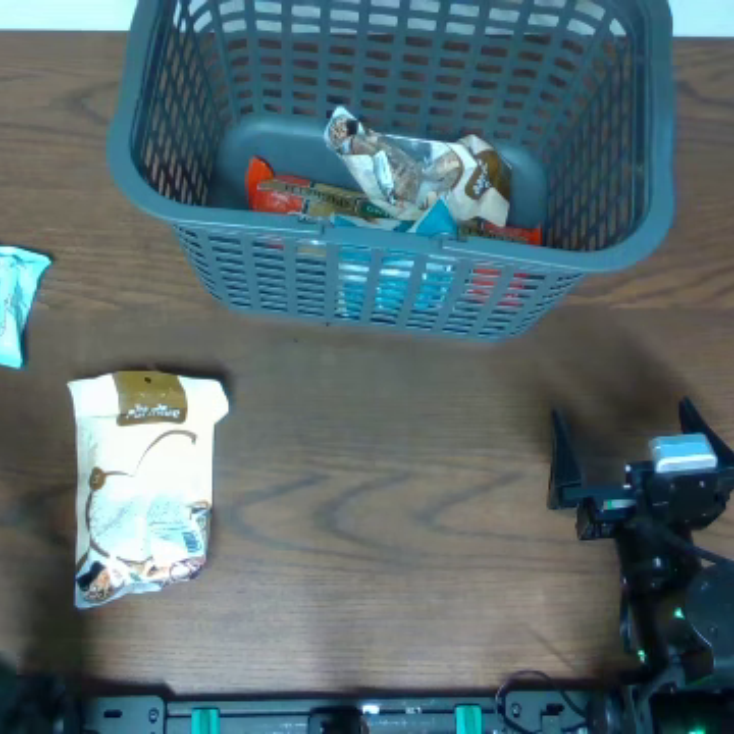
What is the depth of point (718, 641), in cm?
59.0
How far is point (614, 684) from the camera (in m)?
0.735
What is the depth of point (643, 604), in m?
0.684
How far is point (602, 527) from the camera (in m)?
0.723
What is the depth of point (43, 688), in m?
0.694
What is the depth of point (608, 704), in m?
0.710
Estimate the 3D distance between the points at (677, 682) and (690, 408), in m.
0.222
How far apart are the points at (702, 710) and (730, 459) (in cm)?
18.5
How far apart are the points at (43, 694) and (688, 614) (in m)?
0.458
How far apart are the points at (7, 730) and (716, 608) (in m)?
0.469
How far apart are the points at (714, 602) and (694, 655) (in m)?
0.044
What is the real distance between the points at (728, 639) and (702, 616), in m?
0.020
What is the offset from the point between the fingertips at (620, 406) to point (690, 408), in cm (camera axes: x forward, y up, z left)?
-1.9, -0.1, -4.9
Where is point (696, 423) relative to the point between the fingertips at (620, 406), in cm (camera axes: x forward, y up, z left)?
-3.1, -1.2, -4.9
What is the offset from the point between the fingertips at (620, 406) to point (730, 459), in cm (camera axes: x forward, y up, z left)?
-6.1, -3.8, -6.3
